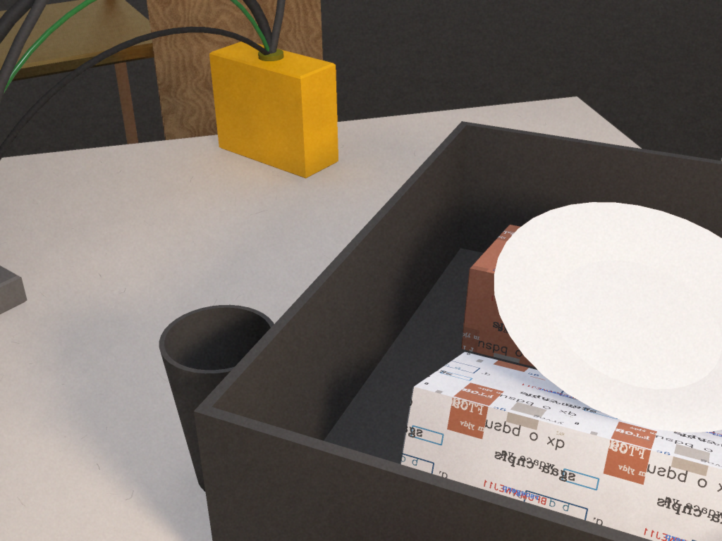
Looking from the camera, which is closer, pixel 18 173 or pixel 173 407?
pixel 173 407

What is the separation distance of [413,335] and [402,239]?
8.1cm

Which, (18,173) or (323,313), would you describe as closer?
(323,313)

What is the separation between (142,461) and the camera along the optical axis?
58.9 centimetres

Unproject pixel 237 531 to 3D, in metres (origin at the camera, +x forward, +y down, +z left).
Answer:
(0.479, 0.137, 0.065)

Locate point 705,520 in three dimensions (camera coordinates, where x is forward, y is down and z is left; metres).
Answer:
(0.438, 0.121, -0.166)

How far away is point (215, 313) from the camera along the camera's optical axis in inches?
21.71

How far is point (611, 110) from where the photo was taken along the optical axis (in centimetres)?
271.6

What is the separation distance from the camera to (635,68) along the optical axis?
9.940ft

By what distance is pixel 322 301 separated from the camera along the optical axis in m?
0.548

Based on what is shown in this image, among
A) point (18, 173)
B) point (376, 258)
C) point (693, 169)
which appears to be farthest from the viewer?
point (18, 173)

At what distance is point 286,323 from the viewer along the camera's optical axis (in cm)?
50.8

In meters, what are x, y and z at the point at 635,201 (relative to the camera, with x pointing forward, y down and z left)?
(0.718, -0.054, -0.217)

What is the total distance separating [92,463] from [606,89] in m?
2.568

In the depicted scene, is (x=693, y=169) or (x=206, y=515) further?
(x=693, y=169)

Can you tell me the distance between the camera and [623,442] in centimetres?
45.1

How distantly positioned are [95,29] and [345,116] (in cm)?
93.3

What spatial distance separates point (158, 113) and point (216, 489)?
7.952ft

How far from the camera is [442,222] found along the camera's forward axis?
74.2 cm

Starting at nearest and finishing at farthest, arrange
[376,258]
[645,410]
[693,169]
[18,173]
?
[645,410] < [376,258] < [693,169] < [18,173]

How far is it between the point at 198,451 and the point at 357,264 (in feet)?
0.504

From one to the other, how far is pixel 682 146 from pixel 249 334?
2.184 m

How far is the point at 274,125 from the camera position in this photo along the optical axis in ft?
3.072
